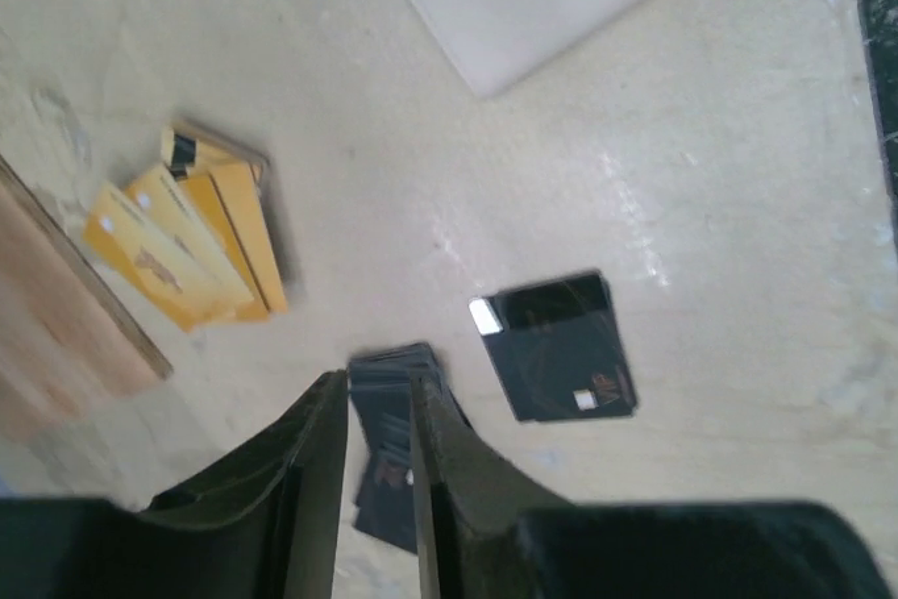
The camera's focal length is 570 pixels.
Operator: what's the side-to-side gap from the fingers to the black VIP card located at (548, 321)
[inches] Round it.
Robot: 3 inches to the right.
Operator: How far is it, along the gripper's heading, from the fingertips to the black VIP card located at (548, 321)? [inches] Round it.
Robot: Approx. 4 inches.
